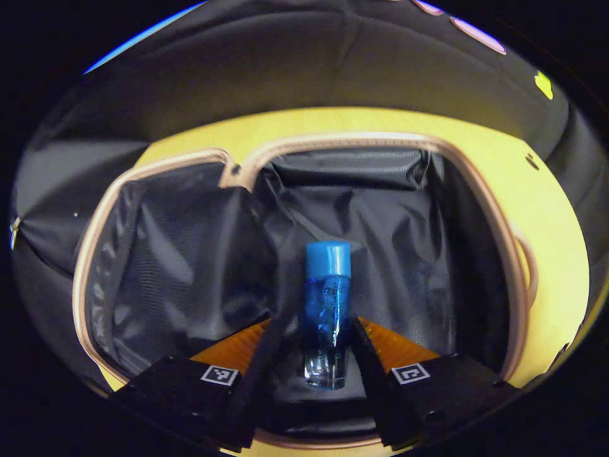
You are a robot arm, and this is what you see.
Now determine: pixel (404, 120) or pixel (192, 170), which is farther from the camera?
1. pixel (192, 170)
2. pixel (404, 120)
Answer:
2. pixel (404, 120)
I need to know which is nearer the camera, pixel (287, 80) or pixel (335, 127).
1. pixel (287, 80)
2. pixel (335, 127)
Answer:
1. pixel (287, 80)
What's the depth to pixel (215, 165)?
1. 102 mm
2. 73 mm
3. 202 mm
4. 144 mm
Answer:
3. 202 mm
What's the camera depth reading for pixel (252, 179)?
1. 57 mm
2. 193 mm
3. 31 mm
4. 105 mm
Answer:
2. 193 mm
